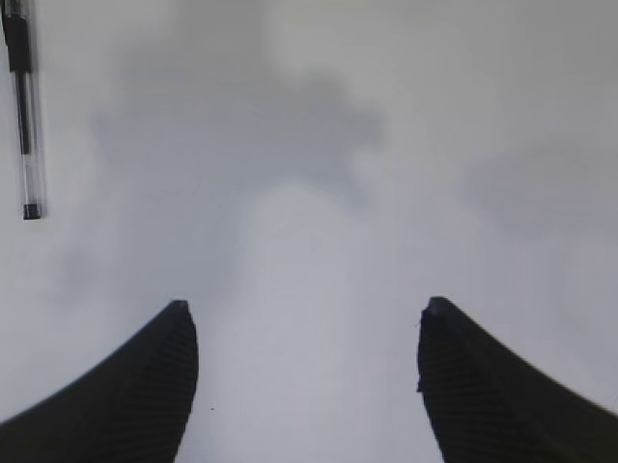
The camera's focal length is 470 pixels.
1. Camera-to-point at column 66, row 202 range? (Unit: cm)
27.4
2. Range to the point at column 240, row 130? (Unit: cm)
28.1
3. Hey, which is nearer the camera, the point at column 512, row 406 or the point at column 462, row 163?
point at column 512, row 406
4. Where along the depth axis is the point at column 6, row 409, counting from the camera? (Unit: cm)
27.2
